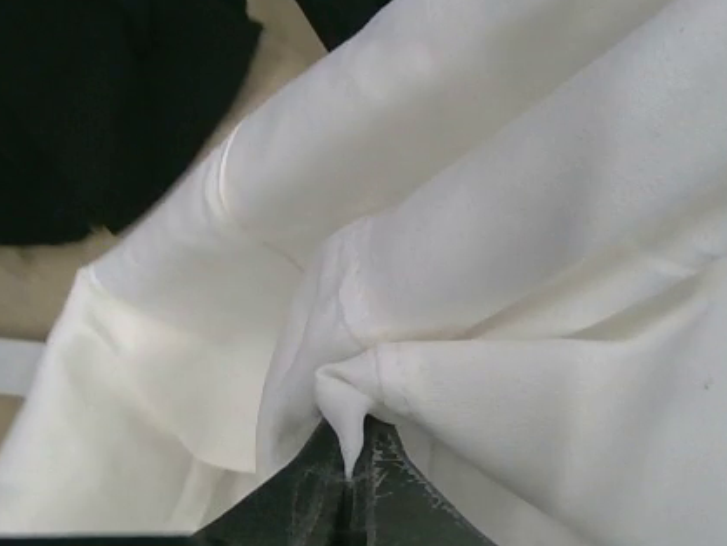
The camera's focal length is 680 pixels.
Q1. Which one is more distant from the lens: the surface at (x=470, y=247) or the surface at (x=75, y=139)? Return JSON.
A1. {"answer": "surface at (x=75, y=139)"}

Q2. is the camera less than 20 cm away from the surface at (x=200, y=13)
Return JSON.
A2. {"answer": false}

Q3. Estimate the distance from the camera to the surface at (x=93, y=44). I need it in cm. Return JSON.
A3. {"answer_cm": 39.0}

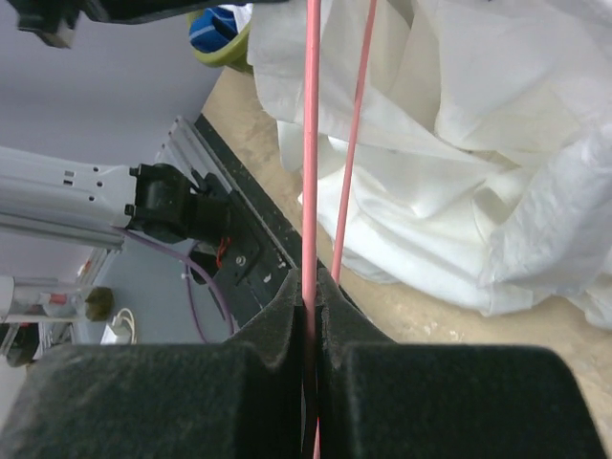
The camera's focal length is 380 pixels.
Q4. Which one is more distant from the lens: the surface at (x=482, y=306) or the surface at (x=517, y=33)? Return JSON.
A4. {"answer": "surface at (x=482, y=306)"}

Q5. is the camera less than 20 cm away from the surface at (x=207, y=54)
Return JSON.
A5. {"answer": false}

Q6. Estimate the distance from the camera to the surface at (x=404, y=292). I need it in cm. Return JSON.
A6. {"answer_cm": 35.7}

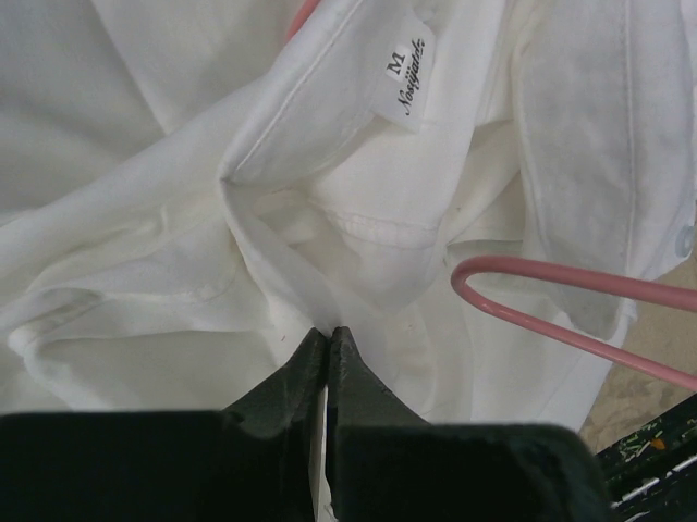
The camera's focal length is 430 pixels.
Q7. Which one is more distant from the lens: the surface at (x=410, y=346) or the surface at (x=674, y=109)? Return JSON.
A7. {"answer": "surface at (x=410, y=346)"}

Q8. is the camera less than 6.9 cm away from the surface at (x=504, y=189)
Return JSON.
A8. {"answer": false}

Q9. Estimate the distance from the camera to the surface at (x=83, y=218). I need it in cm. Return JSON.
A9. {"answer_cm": 12.3}

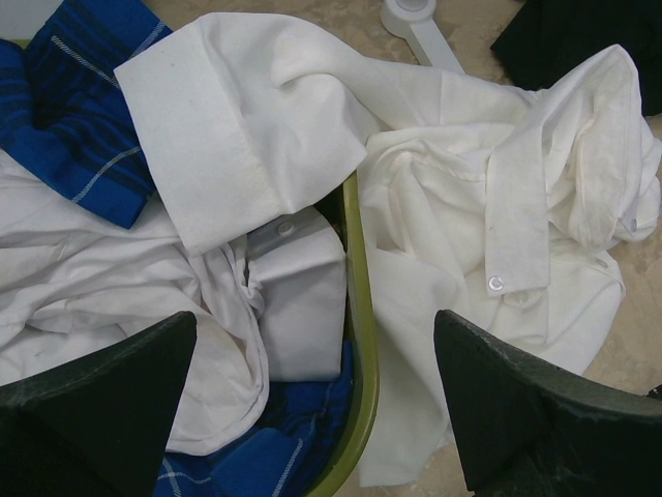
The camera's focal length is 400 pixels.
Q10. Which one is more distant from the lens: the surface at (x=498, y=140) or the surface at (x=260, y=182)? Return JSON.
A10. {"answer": "surface at (x=498, y=140)"}

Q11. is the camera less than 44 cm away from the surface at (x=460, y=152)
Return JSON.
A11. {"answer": true}

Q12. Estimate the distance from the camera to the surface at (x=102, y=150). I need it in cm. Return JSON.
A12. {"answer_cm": 22.2}

